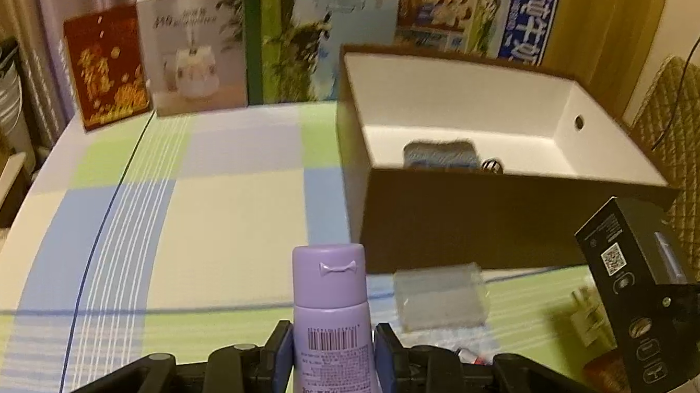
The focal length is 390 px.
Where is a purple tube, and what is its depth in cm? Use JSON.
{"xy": [335, 382], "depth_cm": 12.7}
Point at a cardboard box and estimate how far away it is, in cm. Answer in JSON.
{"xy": [190, 16], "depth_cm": 40.2}
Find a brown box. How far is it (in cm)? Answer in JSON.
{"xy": [564, 153], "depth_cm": 49.7}
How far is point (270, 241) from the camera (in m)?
0.36
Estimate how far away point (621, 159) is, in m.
0.37
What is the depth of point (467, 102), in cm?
47.9
